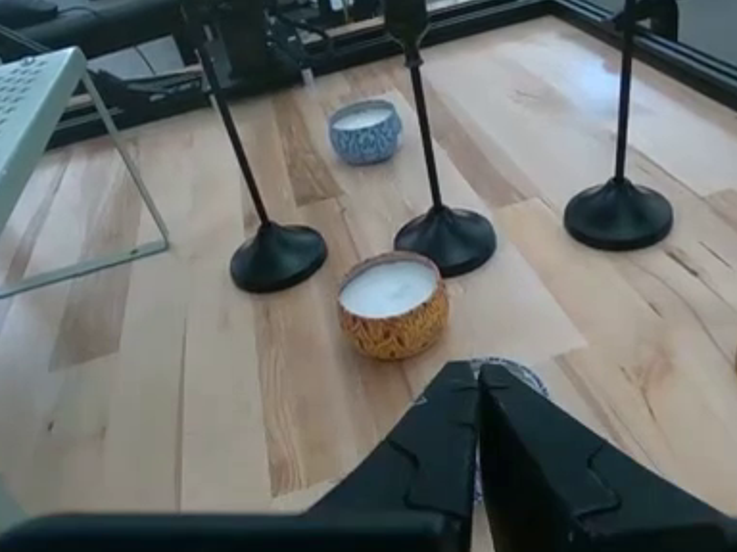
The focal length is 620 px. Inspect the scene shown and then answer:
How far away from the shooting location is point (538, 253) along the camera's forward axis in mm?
386

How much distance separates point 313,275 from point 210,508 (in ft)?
0.570

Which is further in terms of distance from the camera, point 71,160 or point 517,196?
point 71,160

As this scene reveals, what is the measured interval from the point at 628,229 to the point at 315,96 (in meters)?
0.412

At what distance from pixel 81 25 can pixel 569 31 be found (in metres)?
0.709

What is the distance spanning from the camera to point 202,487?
302 millimetres

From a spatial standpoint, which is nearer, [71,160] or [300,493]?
[300,493]

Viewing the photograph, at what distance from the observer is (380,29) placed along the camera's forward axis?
30.47 inches

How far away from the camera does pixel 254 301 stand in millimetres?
413

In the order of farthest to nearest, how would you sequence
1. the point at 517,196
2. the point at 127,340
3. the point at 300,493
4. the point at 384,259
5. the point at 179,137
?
the point at 179,137 > the point at 517,196 > the point at 127,340 > the point at 384,259 > the point at 300,493

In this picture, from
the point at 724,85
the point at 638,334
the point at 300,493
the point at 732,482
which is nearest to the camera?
the point at 732,482

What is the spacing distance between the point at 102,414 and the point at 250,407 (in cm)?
8.9

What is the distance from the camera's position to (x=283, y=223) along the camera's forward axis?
483 mm

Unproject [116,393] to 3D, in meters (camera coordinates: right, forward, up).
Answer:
(-0.146, 0.371, -0.069)

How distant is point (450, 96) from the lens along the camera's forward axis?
0.610 metres

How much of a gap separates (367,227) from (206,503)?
0.745 feet

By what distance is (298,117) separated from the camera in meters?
0.641

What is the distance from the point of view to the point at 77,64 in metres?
0.393

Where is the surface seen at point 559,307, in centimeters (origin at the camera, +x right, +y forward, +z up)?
(10.8, 34.3, -1.8)

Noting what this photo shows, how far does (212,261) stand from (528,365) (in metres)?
0.252

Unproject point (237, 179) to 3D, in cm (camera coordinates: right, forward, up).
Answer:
(-11.6, 56.3, 8.6)

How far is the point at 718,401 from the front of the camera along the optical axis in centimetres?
26.9

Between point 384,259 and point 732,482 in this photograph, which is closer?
point 732,482
